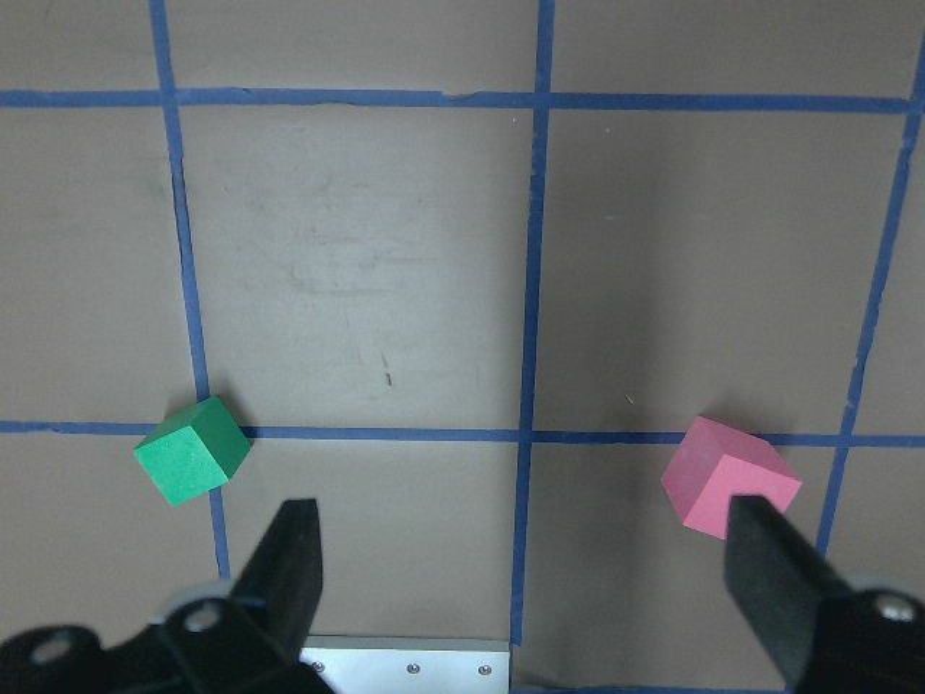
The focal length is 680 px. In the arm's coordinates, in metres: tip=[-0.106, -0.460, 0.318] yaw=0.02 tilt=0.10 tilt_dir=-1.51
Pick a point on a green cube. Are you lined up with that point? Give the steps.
Green cube: pixel (197, 447)
Going straight down, the gripper lands at: (498, 259)
Error right in the image: about -0.204 m
Error up in the image: about -0.113 m
Image right, in the arm's axes = (cos(yaw), sin(yaw)) = (cos(0.02), sin(0.02)) = (1.000, 0.020)
Image up, in the arm's axes = (-sin(yaw), cos(yaw)) = (-0.020, 1.000)
Move = error right * image right + error up * image up = -0.204 * (1.000, 0.020) + (-0.113) * (-0.020, 1.000) = (-0.202, -0.117) m
Target = tip + move = (-0.106, -0.460) + (-0.202, -0.117) = (-0.308, -0.577) m
Length of the move = sqrt((-0.202)^2 + (-0.117)^2) = 0.233 m
Lined up (within 0.02 m)? 0.233 >= 0.02, so no
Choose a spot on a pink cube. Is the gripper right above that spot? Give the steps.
Pink cube: pixel (720, 461)
Going straight down, the gripper lands at: (498, 259)
Error right in the image: about 0.144 m
Error up in the image: about -0.128 m
Image right, in the arm's axes = (cos(yaw), sin(yaw)) = (cos(0.02), sin(0.02)) = (1.000, 0.020)
Image up, in the arm's axes = (-sin(yaw), cos(yaw)) = (-0.020, 1.000)
Move = error right * image right + error up * image up = 0.144 * (1.000, 0.020) + (-0.128) * (-0.020, 1.000) = (0.147, -0.125) m
Target = tip + move = (-0.106, -0.460) + (0.147, -0.125) = (0.041, -0.585) m
Length of the move = sqrt(0.147^2 + (-0.125)^2) = 0.193 m
Lined up (within 0.02 m)? 0.193 >= 0.02, so no
